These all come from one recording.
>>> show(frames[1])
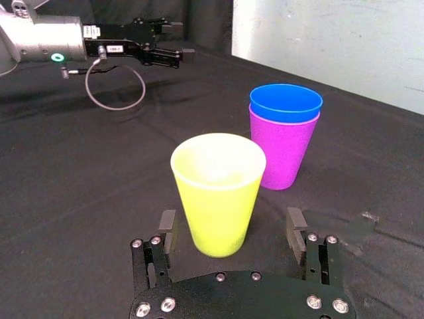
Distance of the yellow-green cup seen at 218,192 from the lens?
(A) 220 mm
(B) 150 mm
(B) 150 mm
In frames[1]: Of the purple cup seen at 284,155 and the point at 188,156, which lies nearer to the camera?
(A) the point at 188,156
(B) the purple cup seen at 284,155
(A) the point at 188,156
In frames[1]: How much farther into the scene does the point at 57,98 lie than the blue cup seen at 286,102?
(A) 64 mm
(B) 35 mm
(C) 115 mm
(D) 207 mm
(D) 207 mm
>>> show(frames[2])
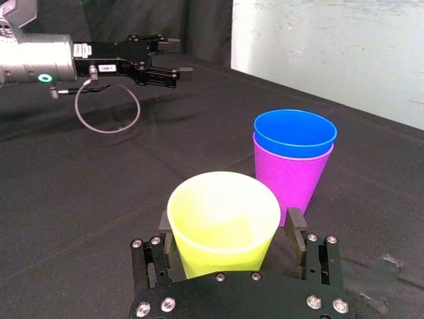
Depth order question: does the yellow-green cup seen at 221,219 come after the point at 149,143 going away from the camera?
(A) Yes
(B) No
(B) No
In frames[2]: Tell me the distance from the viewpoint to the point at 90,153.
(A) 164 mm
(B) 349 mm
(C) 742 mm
(B) 349 mm
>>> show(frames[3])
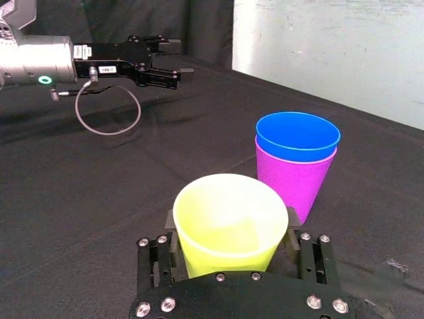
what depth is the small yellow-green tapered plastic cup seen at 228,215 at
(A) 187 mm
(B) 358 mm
(A) 187 mm
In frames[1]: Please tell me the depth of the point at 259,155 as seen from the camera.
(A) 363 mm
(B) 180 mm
(B) 180 mm
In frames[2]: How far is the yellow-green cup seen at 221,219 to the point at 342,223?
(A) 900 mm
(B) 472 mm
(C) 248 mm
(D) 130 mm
(D) 130 mm
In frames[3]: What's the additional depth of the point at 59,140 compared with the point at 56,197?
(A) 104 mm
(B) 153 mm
(A) 104 mm
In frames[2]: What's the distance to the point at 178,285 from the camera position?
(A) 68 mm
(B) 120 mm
(B) 120 mm
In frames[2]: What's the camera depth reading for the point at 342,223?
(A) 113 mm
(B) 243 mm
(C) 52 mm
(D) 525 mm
(B) 243 mm
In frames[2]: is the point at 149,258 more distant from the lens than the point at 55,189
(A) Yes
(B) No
(B) No
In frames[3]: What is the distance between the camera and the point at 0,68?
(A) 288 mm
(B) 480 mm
(A) 288 mm
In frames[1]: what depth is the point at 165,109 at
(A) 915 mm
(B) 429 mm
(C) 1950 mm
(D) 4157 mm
(B) 429 mm
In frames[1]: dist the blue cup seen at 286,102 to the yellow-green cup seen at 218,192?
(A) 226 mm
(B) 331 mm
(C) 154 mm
(C) 154 mm
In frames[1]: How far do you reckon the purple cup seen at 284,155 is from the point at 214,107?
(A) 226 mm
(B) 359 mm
(A) 226 mm
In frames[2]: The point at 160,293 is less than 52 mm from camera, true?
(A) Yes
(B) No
(B) No
